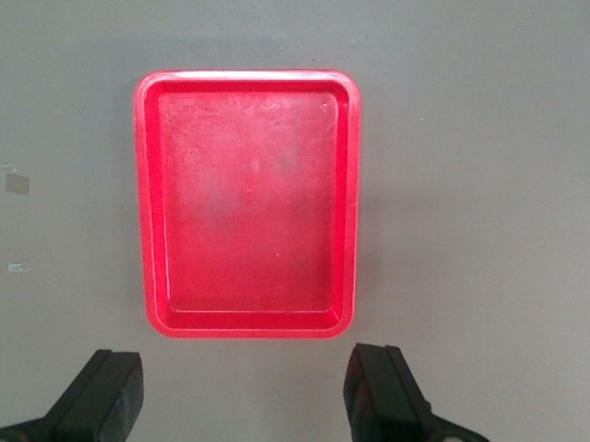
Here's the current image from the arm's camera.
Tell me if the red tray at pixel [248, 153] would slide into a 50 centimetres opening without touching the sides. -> Yes
